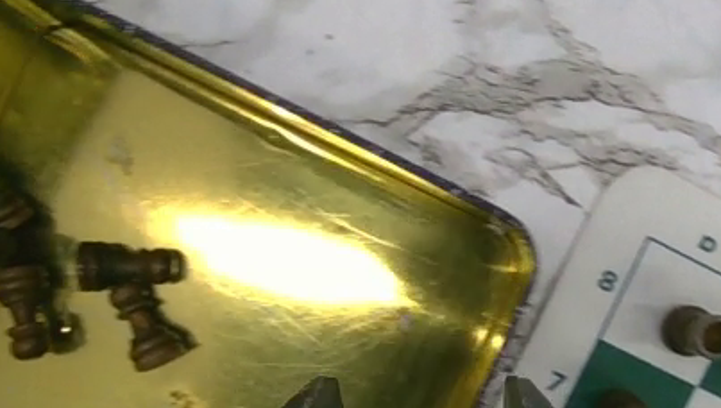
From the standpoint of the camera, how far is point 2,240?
0.24 metres

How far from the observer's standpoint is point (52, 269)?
259 mm

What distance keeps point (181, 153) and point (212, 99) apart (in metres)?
0.02

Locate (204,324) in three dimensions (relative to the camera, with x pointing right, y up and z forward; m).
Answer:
(-0.049, -0.039, 0.253)

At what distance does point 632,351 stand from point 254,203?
0.430 ft

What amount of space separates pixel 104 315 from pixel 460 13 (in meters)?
0.15

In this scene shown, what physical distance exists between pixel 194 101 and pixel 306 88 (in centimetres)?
3.5

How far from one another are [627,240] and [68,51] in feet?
0.61

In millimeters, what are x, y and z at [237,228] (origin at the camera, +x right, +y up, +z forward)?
(-38, -8, 255)

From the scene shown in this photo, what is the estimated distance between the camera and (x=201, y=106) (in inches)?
10.15

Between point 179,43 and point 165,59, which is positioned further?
point 179,43

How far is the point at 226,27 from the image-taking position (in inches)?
10.41

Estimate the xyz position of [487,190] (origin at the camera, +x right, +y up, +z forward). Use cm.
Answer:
(4.2, 0.4, 25.2)

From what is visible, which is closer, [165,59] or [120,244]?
[165,59]

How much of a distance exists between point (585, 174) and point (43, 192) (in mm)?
173

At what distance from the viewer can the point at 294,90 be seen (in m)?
0.26

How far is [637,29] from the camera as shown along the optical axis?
252 mm

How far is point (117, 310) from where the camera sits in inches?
9.67

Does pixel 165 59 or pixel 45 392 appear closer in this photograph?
pixel 165 59

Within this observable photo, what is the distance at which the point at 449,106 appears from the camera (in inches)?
10.05

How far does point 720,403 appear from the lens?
23.7cm
